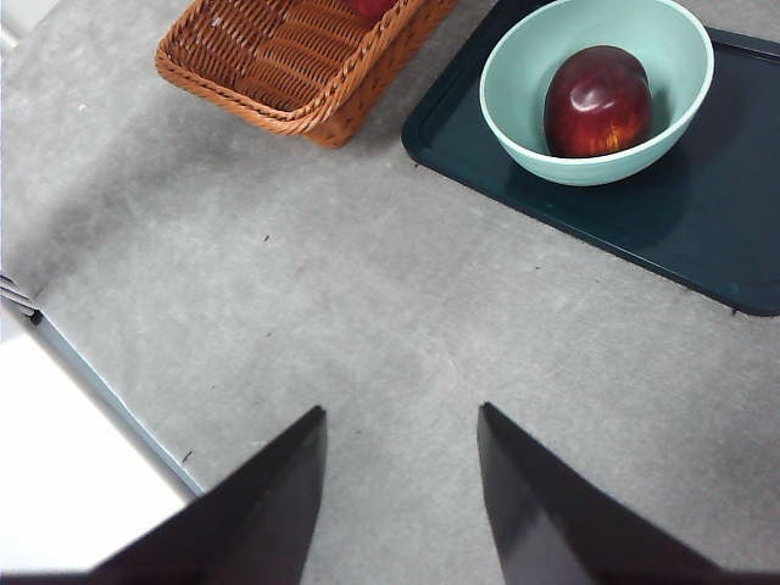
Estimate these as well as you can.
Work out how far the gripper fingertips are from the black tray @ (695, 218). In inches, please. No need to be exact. 10 in
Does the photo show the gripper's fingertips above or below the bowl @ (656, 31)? below
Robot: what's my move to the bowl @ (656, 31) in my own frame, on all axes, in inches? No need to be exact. 6 in to the right; 4 in up; 10 in forward
